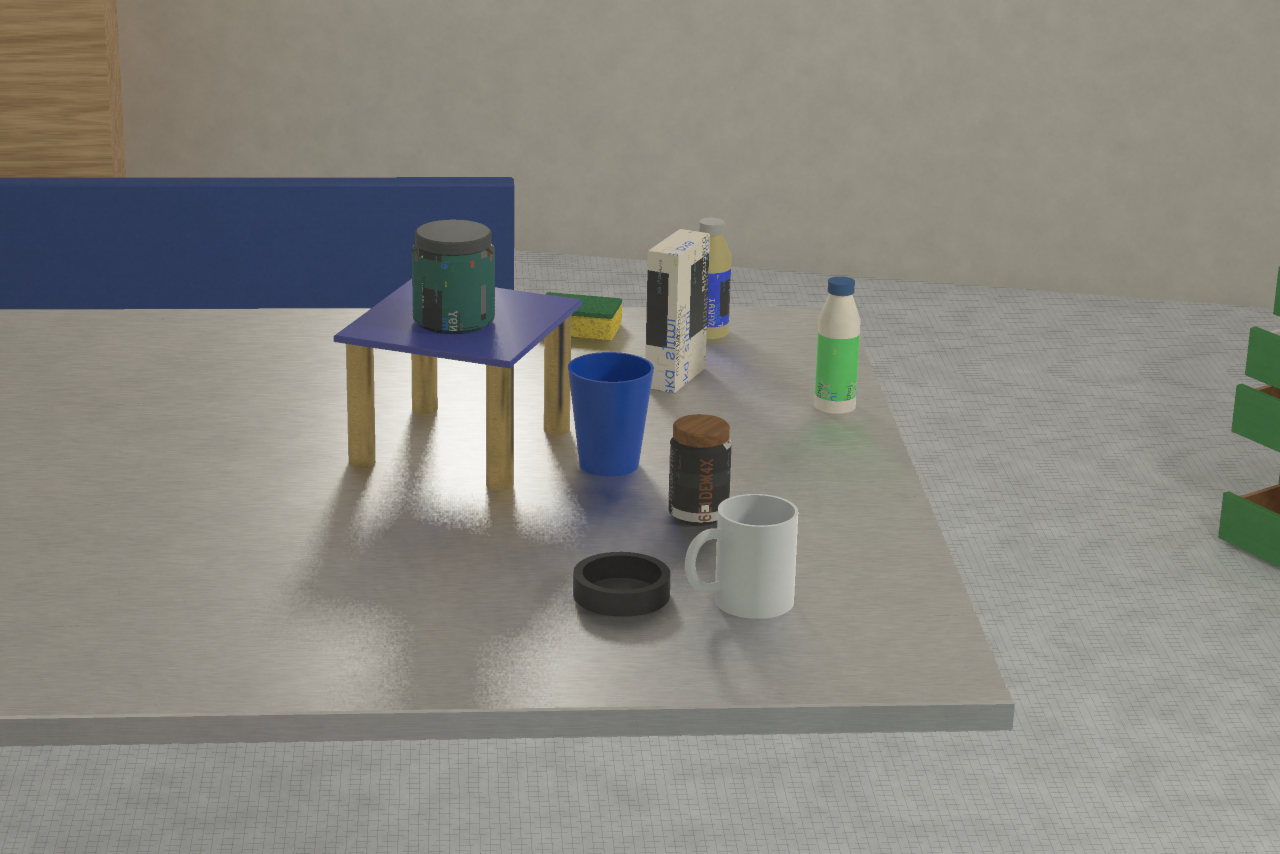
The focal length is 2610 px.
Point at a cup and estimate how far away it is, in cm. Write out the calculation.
Position in the image: (610, 410)
Endpoints: (611, 352), (611, 475)
Apparent size = 475 - 352 = 123 px
Physical size ≈ 13.6 cm
Distance = focal length × physical size / apparent size = 2610 × 13.6 / 123 = 288.6 cm
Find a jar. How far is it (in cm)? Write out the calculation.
Position in the image: (699, 468)
Endpoints: (669, 468), (730, 470)
Apparent size = √((730 - 669)² + (470 - 468)²) = 61 px
Physical size ≈ 6.2 cm
Distance = focal length × physical size / apparent size = 2610 × 6.2 / 61 = 265.3 cm
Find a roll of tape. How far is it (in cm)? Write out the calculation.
Position in the image: (621, 598)
Endpoints: (573, 584), (669, 584)
Apparent size = 669 - 573 = 96 px
Physical size ≈ 9.1 cm
Distance = focal length × physical size / apparent size = 2610 × 9.1 / 96 = 247.4 cm
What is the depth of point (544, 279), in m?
5.230
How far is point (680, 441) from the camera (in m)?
2.637
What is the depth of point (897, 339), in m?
4.953
